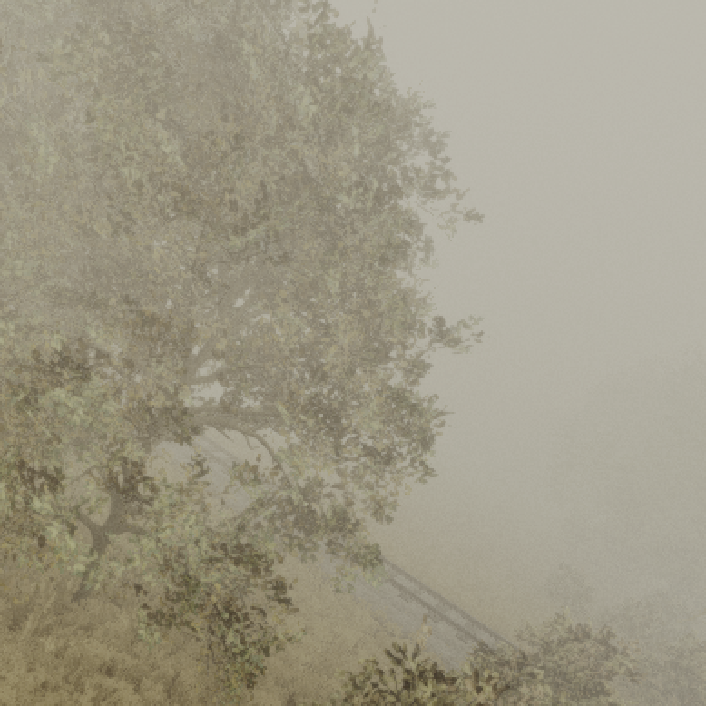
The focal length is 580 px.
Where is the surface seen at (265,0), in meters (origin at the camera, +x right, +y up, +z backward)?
(-1.34, 5.25, -8.44)

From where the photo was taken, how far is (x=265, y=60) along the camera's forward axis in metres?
8.04

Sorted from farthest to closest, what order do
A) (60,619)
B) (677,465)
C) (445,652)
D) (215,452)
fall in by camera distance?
(677,465) > (215,452) > (445,652) > (60,619)

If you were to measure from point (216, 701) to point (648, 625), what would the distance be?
2543 centimetres

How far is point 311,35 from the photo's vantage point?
7.21 meters

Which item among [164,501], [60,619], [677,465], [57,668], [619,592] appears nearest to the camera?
[164,501]

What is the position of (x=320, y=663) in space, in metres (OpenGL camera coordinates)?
(-0.86, -7.20, -13.64)

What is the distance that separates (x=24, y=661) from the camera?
8.91m

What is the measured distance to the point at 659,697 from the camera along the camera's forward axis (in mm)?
21840

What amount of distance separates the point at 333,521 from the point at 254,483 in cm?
193

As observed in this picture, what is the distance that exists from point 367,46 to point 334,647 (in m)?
13.2

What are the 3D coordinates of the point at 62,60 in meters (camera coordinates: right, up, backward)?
(-4.04, 4.05, -7.51)

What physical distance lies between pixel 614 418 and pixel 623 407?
3.81 meters

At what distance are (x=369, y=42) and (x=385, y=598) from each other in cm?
1619

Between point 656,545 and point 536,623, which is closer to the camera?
point 536,623

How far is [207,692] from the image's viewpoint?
10.4 m

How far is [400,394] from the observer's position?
933cm

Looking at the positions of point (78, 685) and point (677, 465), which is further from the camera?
point (677, 465)

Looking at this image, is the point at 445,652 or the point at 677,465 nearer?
the point at 445,652

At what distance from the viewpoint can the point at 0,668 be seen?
8415mm
